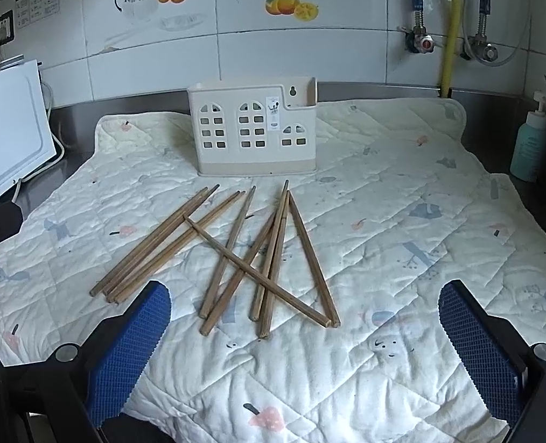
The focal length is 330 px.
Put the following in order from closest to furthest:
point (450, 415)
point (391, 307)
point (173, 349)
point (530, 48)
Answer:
point (450, 415) → point (173, 349) → point (391, 307) → point (530, 48)

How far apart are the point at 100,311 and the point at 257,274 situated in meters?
0.165

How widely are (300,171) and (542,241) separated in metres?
0.371

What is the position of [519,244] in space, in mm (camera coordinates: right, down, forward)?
(292, 35, 317)

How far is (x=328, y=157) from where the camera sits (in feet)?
1.845

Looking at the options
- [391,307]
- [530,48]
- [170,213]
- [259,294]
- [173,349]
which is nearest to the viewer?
[173,349]

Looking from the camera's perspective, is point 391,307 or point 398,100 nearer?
point 391,307

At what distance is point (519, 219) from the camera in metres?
0.357

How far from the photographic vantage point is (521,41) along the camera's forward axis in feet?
1.543

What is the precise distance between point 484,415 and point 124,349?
0.255 metres

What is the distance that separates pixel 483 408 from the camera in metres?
0.189

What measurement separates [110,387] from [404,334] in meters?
0.237

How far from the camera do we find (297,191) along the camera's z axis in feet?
1.529

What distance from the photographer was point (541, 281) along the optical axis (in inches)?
10.30

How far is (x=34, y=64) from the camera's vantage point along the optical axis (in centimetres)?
54.5

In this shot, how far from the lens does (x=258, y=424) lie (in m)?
0.219

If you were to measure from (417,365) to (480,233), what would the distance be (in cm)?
20.9

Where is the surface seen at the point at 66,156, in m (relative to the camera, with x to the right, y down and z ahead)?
(-0.531, -0.151, 0.717)

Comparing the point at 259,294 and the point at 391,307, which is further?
the point at 259,294

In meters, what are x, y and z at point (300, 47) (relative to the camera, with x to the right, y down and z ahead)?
(0.049, -0.333, 0.570)

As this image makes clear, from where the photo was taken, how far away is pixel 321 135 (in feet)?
2.053

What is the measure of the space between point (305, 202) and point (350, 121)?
253 mm

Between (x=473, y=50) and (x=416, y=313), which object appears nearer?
(x=416, y=313)
